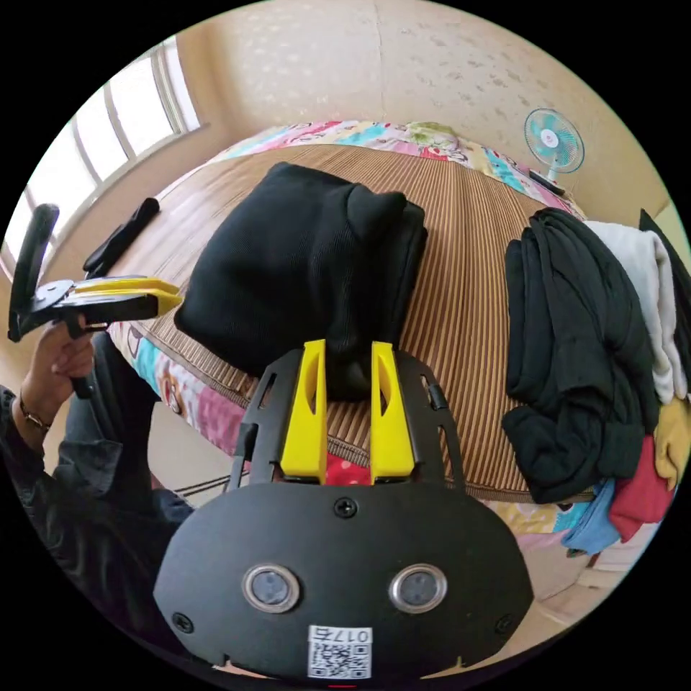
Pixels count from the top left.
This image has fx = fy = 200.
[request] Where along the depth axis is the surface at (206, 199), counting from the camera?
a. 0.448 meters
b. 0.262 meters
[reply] a
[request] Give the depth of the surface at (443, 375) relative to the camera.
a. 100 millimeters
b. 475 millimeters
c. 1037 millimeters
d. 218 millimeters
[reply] d
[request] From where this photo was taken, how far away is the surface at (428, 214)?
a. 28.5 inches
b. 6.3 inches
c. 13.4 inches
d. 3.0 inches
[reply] c
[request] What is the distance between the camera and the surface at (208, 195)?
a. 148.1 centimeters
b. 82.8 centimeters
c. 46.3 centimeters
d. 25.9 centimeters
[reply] c
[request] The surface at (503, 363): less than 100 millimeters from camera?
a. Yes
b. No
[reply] b
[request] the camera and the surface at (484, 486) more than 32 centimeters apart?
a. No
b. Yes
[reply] a
